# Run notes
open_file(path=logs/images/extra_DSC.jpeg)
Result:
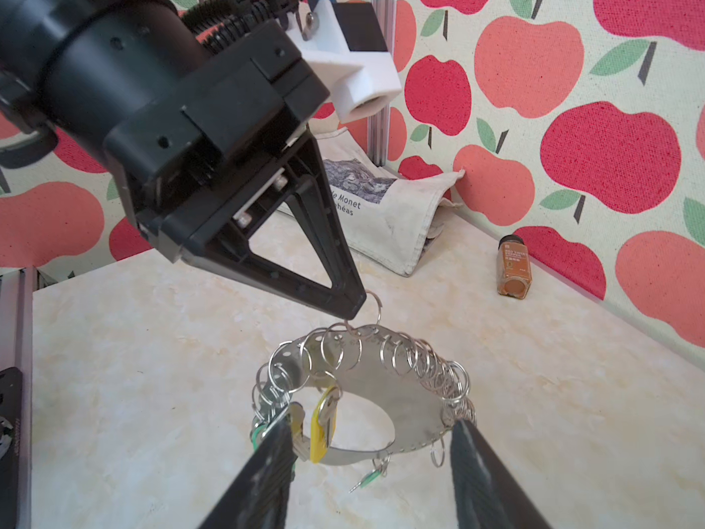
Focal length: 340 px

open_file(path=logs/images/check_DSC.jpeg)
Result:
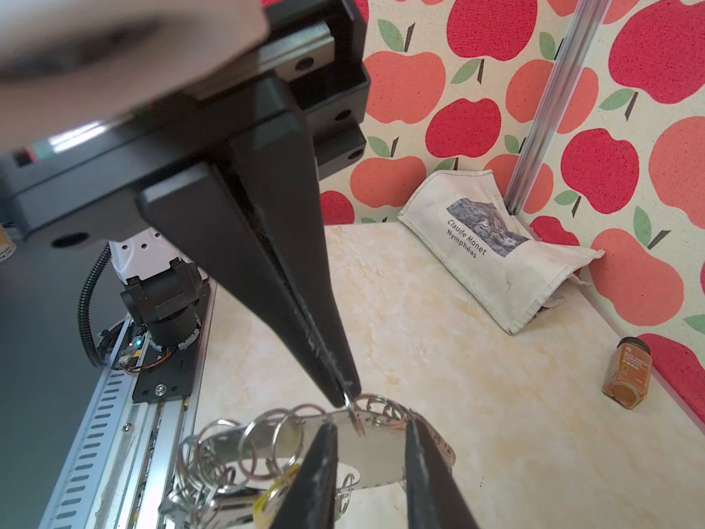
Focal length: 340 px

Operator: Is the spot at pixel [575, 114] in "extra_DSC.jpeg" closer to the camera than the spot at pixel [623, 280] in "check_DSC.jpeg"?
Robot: yes
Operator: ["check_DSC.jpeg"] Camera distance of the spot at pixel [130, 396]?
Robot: 475 millimeters
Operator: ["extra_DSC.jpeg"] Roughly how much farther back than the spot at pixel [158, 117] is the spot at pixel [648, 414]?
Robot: 306 millimeters
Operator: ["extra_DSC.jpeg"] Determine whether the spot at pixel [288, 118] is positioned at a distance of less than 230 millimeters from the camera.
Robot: yes
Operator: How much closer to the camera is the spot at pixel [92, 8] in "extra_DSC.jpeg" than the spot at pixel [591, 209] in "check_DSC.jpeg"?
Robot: 571 millimeters
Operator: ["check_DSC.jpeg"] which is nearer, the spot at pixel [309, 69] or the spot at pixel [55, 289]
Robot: the spot at pixel [309, 69]
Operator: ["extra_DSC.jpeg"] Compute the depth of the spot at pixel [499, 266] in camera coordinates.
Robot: 550 millimeters
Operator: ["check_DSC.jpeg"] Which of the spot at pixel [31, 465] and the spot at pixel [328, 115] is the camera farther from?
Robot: the spot at pixel [31, 465]
